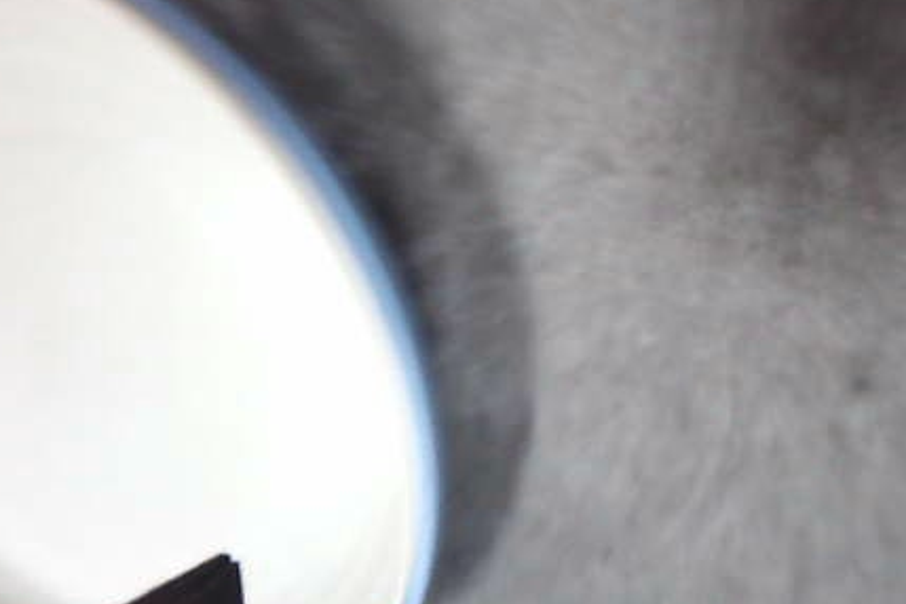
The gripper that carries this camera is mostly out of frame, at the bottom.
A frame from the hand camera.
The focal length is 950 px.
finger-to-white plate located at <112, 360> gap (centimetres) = 16.6
